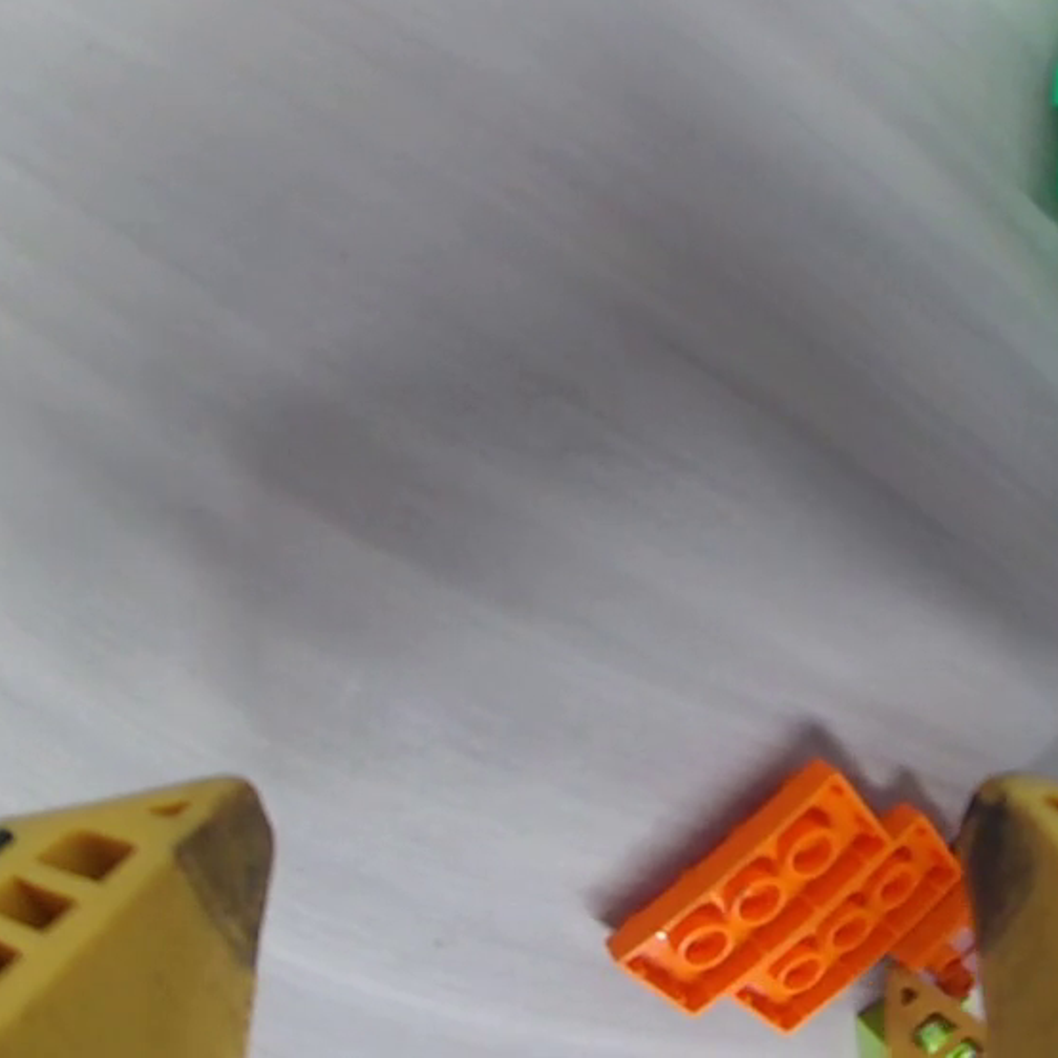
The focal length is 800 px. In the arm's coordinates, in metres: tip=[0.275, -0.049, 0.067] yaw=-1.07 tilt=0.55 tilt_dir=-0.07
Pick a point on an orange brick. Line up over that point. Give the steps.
Orange brick: at (799, 854)
Where the gripper would land: (509, 697)
Error right in the picture ≈ 0.064 m
Error up in the picture ≈ -0.047 m
Picture right, in the arm's axes = (cos(yaw), sin(yaw)) = (cos(-1.07), sin(-1.07)) = (0.480, -0.877)
Picture up, in the arm's axes = (-sin(yaw), cos(yaw)) = (0.877, 0.480)
Move = error right · picture right + error up · picture up = 0.064 · (0.480, -0.877) + (-0.047) · (0.877, 0.480) = (-0.010, -0.079) m
New position = tip + move = (0.275, -0.049) + (-0.010, -0.079) = (0.265, -0.128) m
Length of the move = √((-0.010)² + (-0.079)²) = 0.080 m
Lined up before the move (within 0.02 m)? 0.080 ≥ 0.02, so no
